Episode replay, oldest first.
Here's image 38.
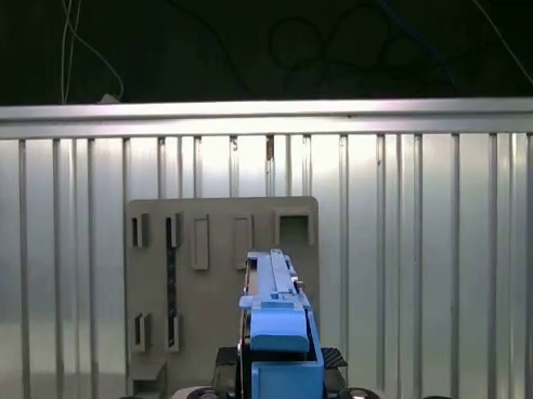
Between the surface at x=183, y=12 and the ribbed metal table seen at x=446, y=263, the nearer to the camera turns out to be the ribbed metal table seen at x=446, y=263.
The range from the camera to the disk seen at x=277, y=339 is 5 inches.
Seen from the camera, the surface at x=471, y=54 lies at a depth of 51 inches.
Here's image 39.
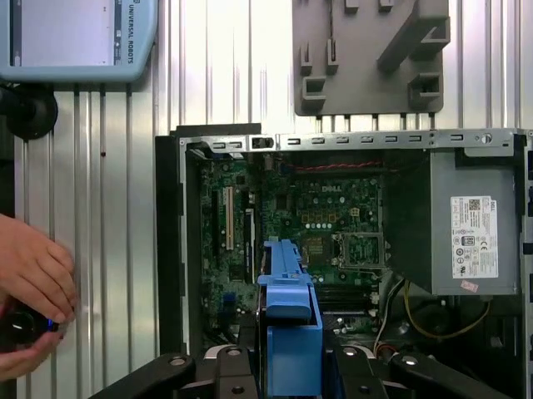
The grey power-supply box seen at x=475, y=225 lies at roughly 12 inches from the camera.
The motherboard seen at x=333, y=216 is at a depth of 18 inches.
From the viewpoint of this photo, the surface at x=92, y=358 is 19 inches away.
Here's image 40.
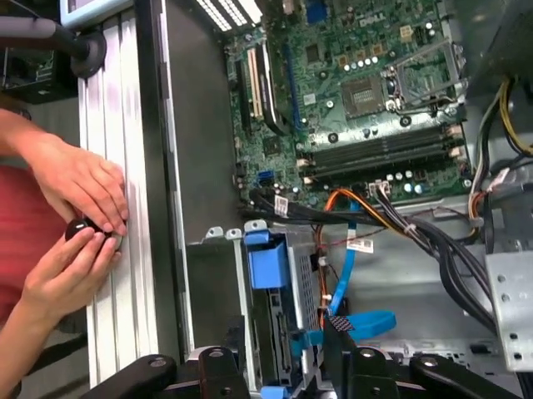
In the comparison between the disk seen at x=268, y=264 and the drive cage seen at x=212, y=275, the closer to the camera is the disk.
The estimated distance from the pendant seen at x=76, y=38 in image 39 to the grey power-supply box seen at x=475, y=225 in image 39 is 21 inches.
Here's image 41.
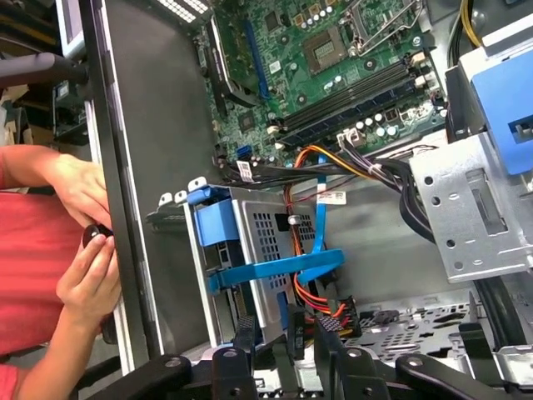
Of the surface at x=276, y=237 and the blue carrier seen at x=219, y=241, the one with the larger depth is the surface at x=276, y=237.
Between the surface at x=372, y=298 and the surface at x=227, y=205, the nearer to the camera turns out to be the surface at x=227, y=205.
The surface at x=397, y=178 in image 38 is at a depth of 19 inches.
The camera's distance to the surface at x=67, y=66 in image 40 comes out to 69 inches.
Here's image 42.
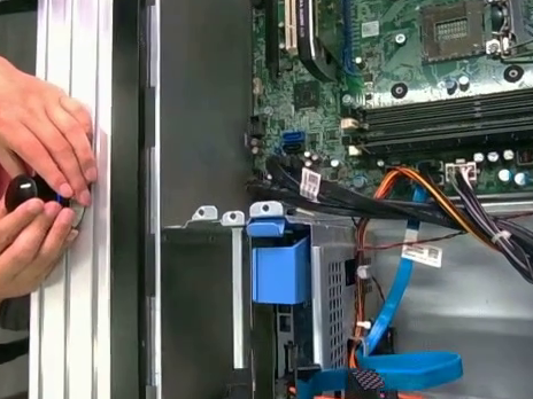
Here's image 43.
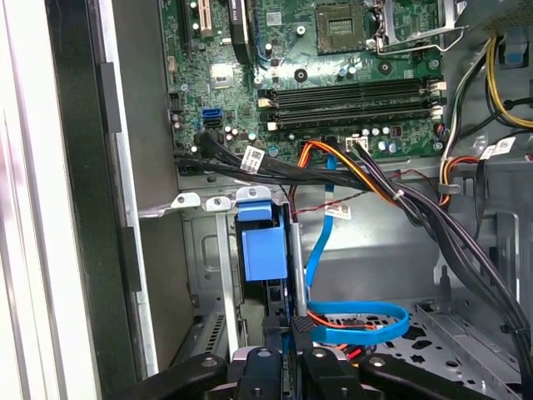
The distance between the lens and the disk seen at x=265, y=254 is 7 inches.
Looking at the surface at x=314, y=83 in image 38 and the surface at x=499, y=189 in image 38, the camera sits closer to the surface at x=499, y=189 in image 38.
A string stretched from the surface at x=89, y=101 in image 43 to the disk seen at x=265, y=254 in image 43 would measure 4 inches.
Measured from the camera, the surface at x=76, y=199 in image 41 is 20 inches away.
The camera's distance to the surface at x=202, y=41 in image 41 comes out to 17 inches.
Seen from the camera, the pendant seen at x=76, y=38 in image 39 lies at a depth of 18 inches.
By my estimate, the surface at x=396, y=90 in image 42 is 13 inches from the camera.
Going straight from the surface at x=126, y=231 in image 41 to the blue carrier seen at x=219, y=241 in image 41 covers 3 inches.
